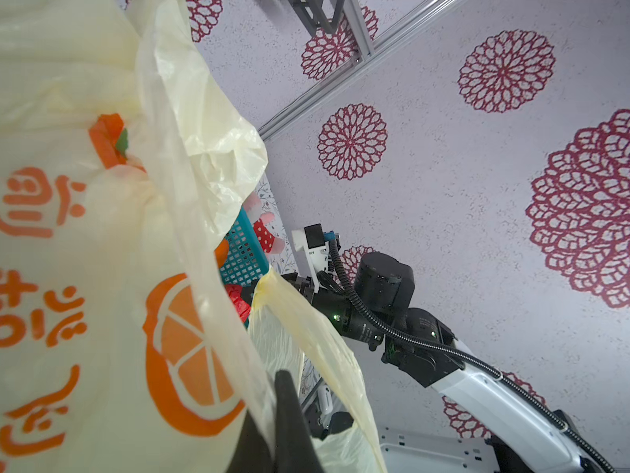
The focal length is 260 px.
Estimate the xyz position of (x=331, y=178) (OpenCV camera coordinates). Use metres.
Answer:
(0.044, -0.171, 0.844)

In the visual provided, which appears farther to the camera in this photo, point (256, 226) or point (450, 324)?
point (450, 324)

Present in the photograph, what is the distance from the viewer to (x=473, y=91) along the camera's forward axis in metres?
0.70

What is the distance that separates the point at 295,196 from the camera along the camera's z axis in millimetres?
896

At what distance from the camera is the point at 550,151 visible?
2.139 ft

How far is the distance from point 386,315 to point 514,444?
0.21 metres

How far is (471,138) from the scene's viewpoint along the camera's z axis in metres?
0.70

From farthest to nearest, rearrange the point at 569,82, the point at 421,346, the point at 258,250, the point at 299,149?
the point at 299,149
the point at 569,82
the point at 258,250
the point at 421,346

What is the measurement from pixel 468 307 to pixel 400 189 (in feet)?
1.07

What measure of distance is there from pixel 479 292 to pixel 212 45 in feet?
2.68

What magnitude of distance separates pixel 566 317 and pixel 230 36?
0.91 m

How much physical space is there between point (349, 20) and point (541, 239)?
626mm

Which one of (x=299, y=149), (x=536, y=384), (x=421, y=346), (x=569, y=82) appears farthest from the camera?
(x=299, y=149)

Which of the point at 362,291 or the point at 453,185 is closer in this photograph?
the point at 362,291

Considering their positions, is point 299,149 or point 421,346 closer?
point 421,346

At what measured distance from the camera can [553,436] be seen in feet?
1.20

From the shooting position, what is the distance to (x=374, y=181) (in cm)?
79.6

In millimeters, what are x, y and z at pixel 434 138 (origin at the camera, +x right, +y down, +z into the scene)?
(301, -238, 735)

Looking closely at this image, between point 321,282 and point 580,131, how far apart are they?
64.5 cm

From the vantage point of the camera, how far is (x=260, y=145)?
7.50 inches

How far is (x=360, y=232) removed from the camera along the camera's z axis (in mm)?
817

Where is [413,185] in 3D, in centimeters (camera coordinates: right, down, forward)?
(25.7, -13.0, 75.7)

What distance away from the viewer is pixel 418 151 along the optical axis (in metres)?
0.75
